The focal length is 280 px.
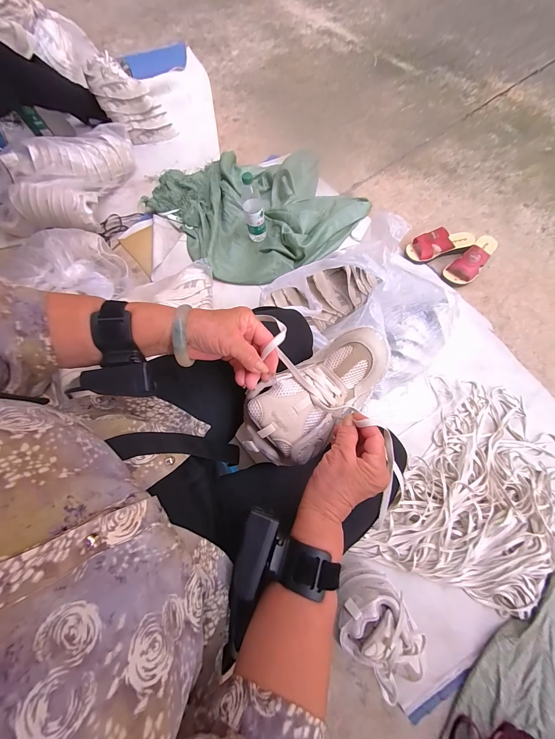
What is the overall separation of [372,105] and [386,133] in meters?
0.204

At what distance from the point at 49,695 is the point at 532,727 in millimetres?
947

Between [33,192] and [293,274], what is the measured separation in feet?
3.374

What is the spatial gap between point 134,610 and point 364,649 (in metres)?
0.496

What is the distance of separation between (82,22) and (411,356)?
278.4cm

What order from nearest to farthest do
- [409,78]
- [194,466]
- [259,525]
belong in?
[259,525] → [194,466] → [409,78]

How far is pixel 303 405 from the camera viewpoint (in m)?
0.338

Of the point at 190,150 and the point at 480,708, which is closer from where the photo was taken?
the point at 480,708

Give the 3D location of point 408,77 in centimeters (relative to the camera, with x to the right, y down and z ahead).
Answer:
(63.9, -142.1, 135.2)

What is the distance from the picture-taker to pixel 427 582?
0.633m

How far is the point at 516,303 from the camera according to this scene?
886 mm

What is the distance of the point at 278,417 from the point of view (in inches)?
13.14

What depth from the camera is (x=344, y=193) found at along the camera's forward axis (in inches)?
41.53

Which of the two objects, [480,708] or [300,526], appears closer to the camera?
[300,526]

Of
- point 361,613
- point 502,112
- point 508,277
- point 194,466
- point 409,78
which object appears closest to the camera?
point 194,466

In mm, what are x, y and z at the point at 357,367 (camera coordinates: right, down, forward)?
(98, -3, 342)

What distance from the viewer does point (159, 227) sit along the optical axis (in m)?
1.051

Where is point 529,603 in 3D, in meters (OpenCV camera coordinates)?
(0.537, 0.500, 0.593)

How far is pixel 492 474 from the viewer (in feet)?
2.253

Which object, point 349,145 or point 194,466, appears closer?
point 194,466

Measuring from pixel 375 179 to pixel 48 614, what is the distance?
54.31 inches

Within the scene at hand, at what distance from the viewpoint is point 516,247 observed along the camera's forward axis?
0.963m

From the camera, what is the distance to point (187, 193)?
3.395 feet
